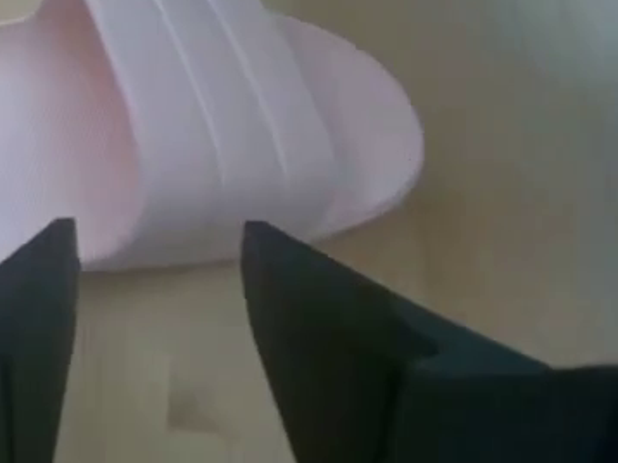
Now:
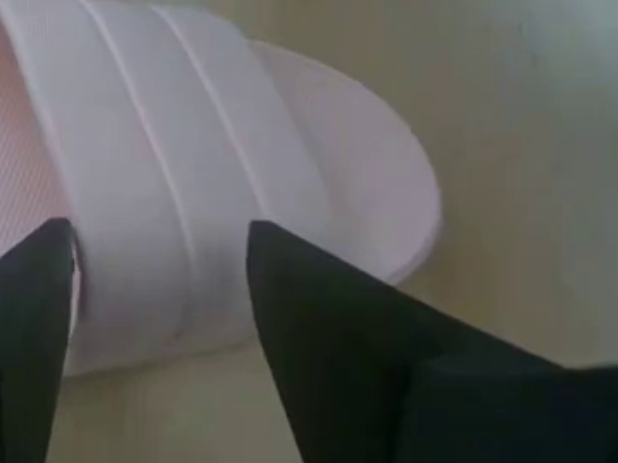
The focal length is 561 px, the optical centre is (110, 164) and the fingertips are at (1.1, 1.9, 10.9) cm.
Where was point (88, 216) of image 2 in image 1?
[149, 156]
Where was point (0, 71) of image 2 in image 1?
[70, 33]
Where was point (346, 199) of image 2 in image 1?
[348, 144]
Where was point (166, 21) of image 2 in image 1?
out of view
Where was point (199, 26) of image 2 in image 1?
out of view
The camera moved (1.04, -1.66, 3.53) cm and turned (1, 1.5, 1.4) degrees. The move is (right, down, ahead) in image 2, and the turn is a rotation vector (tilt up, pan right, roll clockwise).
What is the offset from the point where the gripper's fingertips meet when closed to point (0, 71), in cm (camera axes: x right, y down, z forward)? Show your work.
Match in image 1: (70, 33)
Lens distortion: small
Without the rotation = (70, 33) rotated by (-1, -1.5, -1.4) degrees = (52, 44)
Disparity in x = 52 - 0 = 52 px
Pixels from centre = 52 - 110 = -58 px
Depth = (focal length × move right - pixels from centre × move ahead) / disparity = (561 × 1.04 - (-58) × 3.53) / 52 = (583.44 - (-204.74)) / 52 = 788.18 / 52 = 15.2 cm
Right of the camera = (x - centre x) × depth / focal length = (0 - 110) × 15.2 / 561 = -3.0 cm
Down from the camera = (y - centre y) × depth / focal length = (71 - 164) × 15.2 / 561 = -2.5 cm
Offset = (right, down, depth) - fingertips = (-3.0, -2.5, 15.2) - (1.1, 1.9, 10.9) = (-4.1, -4.4, 4.3) cm
If I closed now, would that point be between the fingertips? no
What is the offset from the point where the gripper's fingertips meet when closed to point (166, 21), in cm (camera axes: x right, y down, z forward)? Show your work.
Match in image 1: out of view, so can't triangulate
Depth by eye ≈ 13.8 cm
Right of the camera = (x - centre x) × depth / focal length = (166 - 110) × 13.8 / 561 = 1.4 cm
Down from the camera = (y - centre y) × depth / focal length = (21 - 164) × 13.8 / 561 = -3.5 cm
Offset = (right, down, depth) - fingertips = (1.4, -3.5, 13.8) - (1.1, 1.9, 10.9) = (0.3, -5.4, 2.9) cm
If I closed now, would that point be between the fingertips? no
